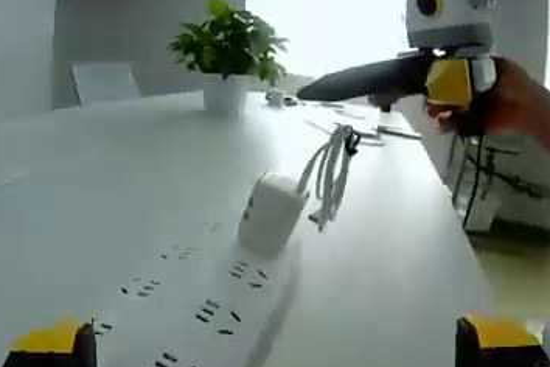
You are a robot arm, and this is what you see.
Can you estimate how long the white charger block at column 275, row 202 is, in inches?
About 2.3 in.
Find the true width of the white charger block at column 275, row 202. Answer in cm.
About 3.7 cm.
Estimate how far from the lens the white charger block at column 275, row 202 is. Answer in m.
Roughly 0.222 m.
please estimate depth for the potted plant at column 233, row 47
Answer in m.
It's about 0.890 m away.
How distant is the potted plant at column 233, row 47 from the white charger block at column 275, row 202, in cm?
Best guess: 77.7 cm.
